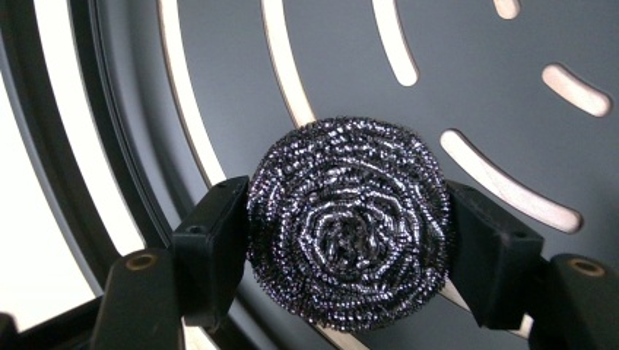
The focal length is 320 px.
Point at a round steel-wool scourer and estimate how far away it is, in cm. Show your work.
Position in the image: (351, 236)
Edge pixels: (351, 117), (351, 330)
Span in pixels = 330 - 117 = 213 px
Real span ≈ 4.7 cm
Depth = focal length * real span / span in pixels = 320 * 4.7 / 213 = 7.1 cm
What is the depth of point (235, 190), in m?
0.083
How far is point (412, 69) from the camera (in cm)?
11.5
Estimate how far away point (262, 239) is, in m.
0.072
